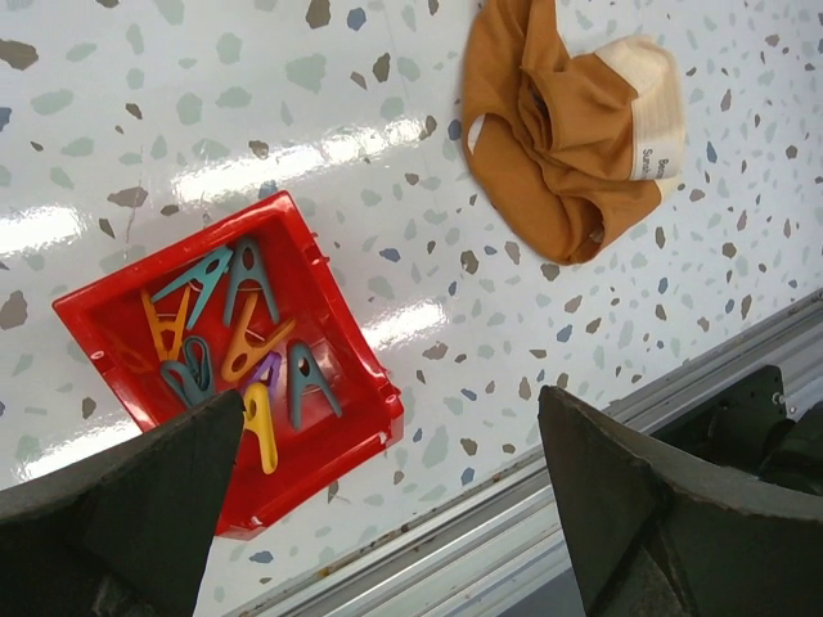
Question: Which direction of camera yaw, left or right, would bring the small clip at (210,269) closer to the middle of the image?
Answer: Left

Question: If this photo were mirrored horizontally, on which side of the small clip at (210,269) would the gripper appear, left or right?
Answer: Left

